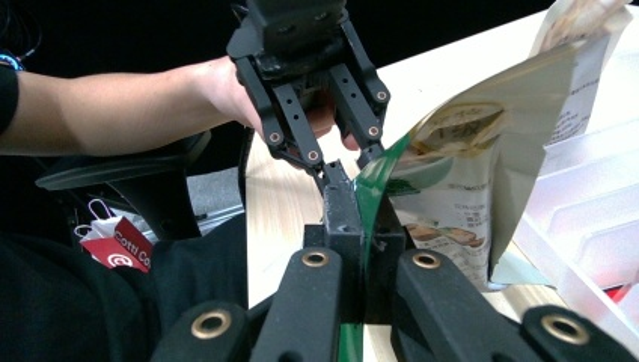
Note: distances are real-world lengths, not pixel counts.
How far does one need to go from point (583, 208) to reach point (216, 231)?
0.349 m

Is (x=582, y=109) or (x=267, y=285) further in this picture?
(x=267, y=285)

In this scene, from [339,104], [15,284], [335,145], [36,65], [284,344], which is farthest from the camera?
[36,65]

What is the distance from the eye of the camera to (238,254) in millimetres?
362

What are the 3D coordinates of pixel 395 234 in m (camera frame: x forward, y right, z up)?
(0.076, 0.018, -0.012)

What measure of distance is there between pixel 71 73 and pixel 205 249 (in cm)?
103.9

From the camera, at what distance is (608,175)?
21.9cm

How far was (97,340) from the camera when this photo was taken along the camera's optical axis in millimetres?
258

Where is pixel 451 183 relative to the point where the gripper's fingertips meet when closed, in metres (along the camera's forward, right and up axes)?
(0.010, 0.041, 0.006)

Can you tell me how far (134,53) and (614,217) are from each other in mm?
1198

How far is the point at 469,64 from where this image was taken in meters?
0.480

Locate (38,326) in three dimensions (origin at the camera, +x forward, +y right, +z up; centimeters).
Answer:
(23.7, -20.4, -10.6)

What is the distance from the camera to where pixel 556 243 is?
0.651ft

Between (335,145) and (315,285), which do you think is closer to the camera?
(315,285)

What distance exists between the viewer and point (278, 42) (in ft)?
0.607

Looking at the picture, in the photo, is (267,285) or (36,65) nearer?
(267,285)

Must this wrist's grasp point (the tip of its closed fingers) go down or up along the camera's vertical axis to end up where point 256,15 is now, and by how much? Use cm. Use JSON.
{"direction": "up", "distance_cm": 9.0}

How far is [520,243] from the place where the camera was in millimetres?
234

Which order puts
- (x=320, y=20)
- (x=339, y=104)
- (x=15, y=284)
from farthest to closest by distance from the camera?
1. (x=15, y=284)
2. (x=339, y=104)
3. (x=320, y=20)

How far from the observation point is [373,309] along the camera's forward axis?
0.078m

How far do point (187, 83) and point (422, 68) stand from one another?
35.6 cm

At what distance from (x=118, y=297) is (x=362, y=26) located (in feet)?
3.236

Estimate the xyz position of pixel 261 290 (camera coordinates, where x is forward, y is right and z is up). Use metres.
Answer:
(0.282, -0.050, -0.094)

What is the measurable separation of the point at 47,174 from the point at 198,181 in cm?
115.1

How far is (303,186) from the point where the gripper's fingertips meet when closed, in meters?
0.261

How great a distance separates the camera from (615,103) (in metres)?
0.334

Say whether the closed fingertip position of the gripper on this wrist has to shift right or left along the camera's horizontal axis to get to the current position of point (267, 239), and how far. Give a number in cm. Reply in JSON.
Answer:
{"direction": "left", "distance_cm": 6.0}
